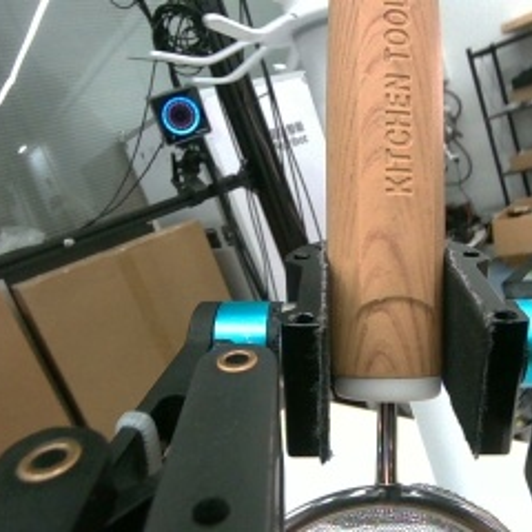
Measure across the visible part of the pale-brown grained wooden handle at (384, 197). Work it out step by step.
Physical size ≈ 2.4 cm
Edges: (329, 197), (442, 197)
Size in pixels = 442 - 329 = 113 px
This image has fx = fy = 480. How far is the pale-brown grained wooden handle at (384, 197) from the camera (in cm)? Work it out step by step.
Distance = focal length · physical size / size in pixels = 480 · 2.4 / 113 = 10.2 cm
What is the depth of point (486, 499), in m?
0.475
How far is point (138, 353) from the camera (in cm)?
204.8
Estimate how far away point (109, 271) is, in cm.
201.8
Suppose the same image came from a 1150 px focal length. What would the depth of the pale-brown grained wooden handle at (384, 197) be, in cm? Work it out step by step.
Distance = focal length · physical size / size in pixels = 1150 · 2.4 / 113 = 24.4 cm
